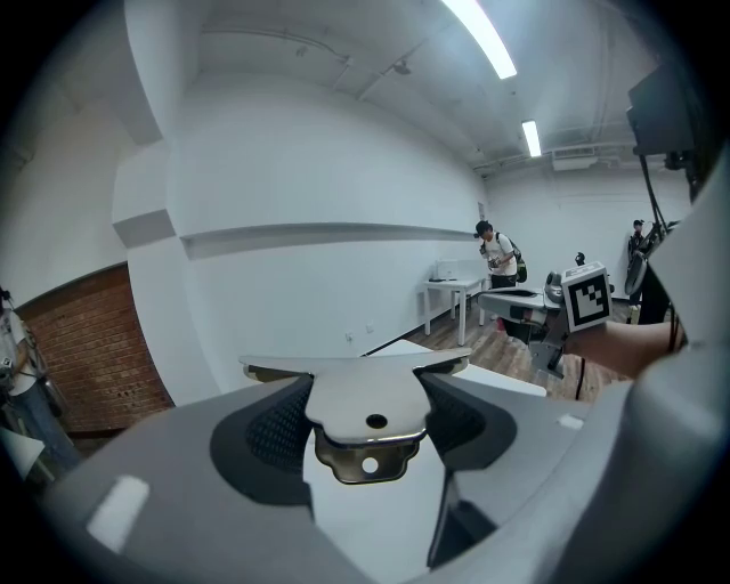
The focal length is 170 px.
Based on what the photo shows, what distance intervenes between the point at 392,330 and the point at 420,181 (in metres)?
1.954

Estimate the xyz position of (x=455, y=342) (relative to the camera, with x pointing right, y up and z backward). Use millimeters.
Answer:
(1116, -633, -1899)

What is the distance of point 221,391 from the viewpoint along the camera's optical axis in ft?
3.432

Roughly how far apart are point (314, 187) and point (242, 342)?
136.3 cm

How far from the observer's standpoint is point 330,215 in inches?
52.65

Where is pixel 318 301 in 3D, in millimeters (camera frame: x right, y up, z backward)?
(-406, -97, -1515)

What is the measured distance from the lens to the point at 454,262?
197.5cm

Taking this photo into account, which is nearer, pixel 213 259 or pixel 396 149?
pixel 213 259

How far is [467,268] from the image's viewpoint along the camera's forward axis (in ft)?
6.406

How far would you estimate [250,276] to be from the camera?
3.856 feet

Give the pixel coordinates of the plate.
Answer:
(366, 403)

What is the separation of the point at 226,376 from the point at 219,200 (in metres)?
1.326

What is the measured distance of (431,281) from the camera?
6.902ft

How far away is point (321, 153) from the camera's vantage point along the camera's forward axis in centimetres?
121.4

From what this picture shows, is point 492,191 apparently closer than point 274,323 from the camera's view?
No

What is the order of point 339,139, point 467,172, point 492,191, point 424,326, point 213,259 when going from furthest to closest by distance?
point 492,191
point 467,172
point 424,326
point 339,139
point 213,259

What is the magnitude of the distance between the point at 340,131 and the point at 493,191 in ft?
14.223

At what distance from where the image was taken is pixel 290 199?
1.139 meters
